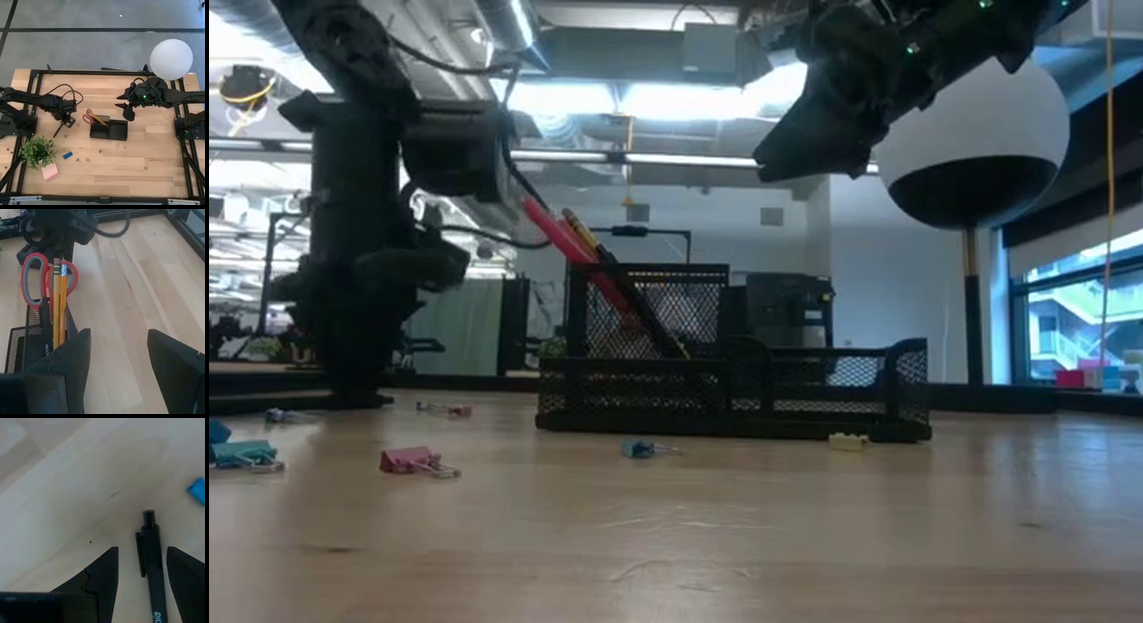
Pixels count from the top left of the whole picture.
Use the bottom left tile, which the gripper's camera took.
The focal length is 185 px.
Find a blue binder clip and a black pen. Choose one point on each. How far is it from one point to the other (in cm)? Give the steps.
Blue binder clip: at (203, 492), depth ≈ 9.7 cm
Black pen: at (152, 571), depth ≈ 10.5 cm
Difference in the image plane ≈ 5.1 cm
Depth difference = 10.5 − 9.7 = 0.8 cm
Distance = √(difference in the image plane² + depth difference²) = √(5.1² + 0.8²) = 5.2 cm
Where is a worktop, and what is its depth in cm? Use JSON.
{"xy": [39, 503], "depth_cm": 9.9}
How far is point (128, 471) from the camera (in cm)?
9.6
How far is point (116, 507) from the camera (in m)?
0.10
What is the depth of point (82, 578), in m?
0.07
